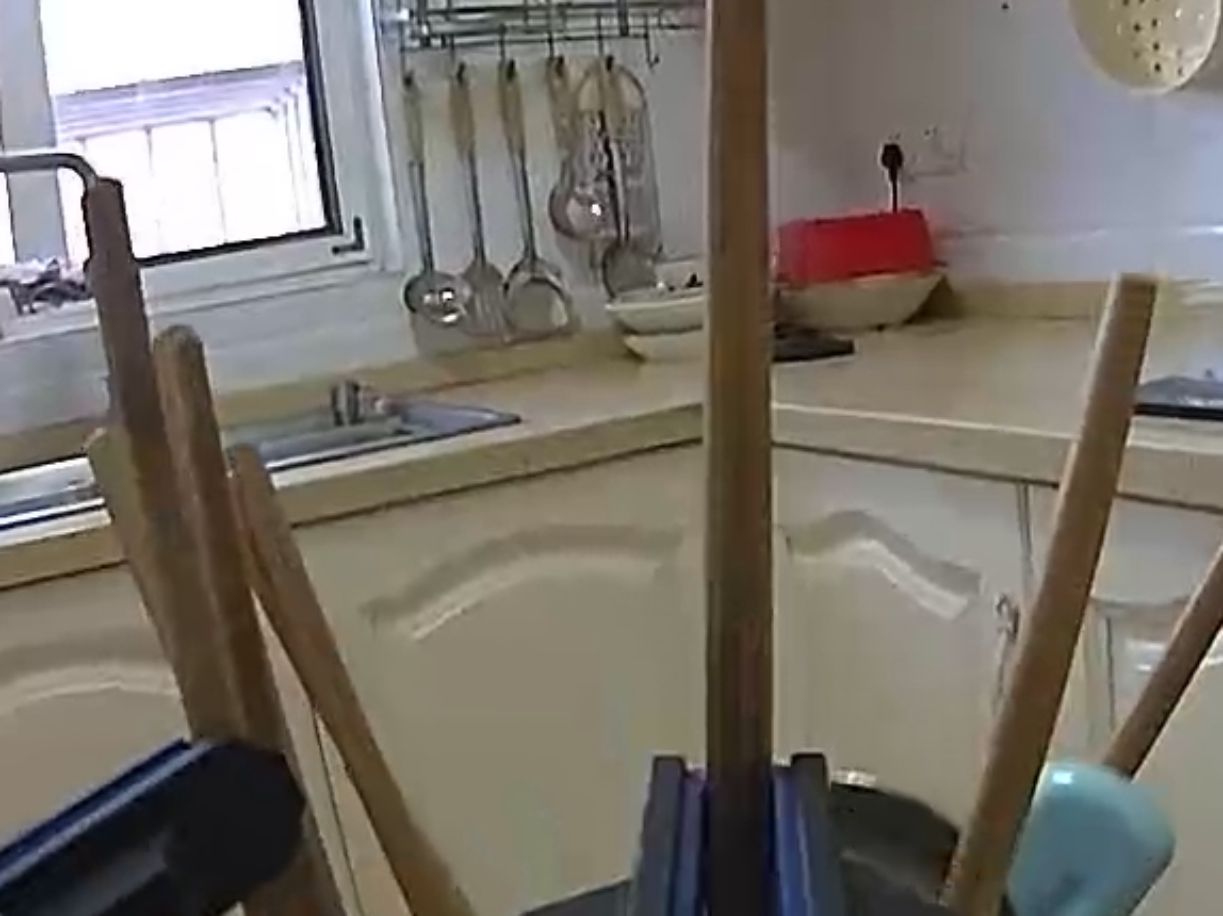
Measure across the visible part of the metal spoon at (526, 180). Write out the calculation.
Real size ~ 36.6 cm
Opposite edges: (515, 66), (543, 337)
Size in the image = sqrt((543 - 515)**2 + (337 - 66)**2) = 272 px
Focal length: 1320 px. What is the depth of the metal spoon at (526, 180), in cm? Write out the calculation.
Distance from the camera = focal length * real size / size in the image = 1320 * 36.6 / 272 = 177.6 cm
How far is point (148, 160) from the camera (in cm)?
156.6
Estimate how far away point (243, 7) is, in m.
1.602
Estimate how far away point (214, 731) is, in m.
0.166
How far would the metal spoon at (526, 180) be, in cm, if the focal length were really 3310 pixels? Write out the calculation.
Distance from the camera = focal length * real size / size in the image = 3310 * 36.6 / 272 = 445.4 cm
